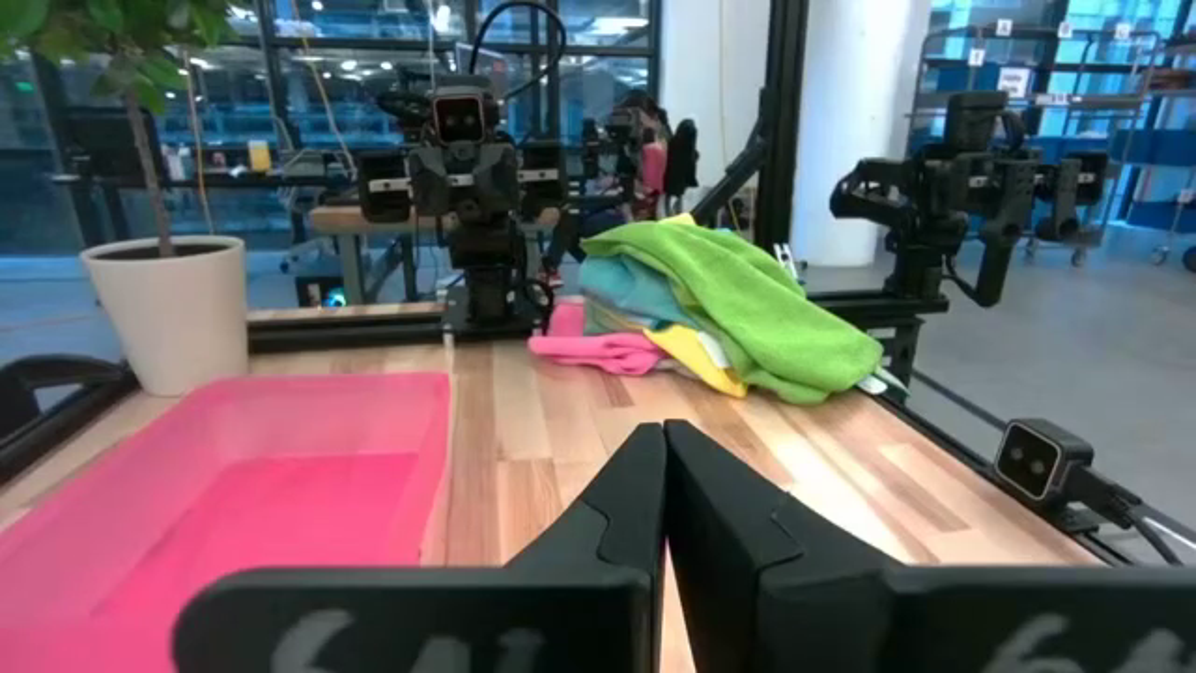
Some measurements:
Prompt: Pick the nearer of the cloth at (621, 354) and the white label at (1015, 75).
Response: cloth

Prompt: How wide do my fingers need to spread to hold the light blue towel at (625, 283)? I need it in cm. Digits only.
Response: 6

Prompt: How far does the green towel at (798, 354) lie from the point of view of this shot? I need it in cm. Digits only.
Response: 57

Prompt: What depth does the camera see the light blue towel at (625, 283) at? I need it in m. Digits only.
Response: 0.68

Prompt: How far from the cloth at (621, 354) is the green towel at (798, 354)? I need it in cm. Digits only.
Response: 18

